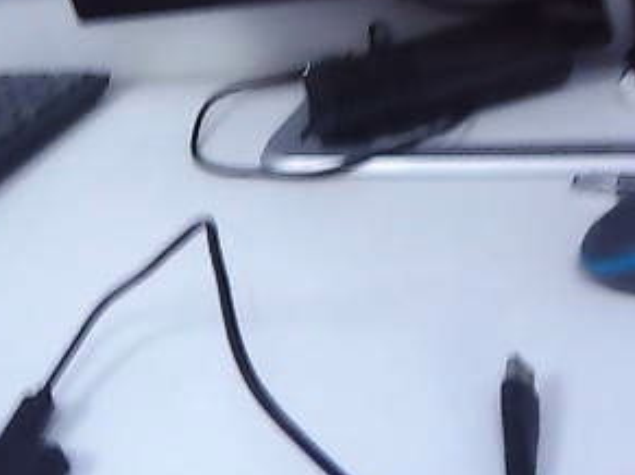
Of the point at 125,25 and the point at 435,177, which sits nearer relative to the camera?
the point at 435,177

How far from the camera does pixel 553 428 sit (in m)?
0.349

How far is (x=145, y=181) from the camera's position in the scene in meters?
0.604

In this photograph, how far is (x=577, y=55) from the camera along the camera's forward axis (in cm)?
57.9

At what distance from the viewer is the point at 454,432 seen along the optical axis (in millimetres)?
358

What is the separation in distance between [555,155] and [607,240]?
108mm

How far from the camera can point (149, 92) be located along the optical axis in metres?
0.733

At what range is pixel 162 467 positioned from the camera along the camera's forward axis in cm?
37.5

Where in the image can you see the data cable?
(276,412)

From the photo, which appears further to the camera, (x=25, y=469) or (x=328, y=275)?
(x=328, y=275)

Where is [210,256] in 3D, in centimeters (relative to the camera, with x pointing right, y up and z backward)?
(-5.5, -0.9, -50.4)

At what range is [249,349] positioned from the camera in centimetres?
42.9

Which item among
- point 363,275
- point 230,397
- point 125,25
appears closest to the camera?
point 230,397

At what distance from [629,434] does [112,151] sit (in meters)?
0.417

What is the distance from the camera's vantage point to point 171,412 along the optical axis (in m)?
0.402

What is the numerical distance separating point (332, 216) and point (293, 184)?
1.99 inches

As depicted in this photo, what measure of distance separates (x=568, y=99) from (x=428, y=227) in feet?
0.453

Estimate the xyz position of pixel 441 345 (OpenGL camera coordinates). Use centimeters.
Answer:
(5.1, -4.4, -40.4)
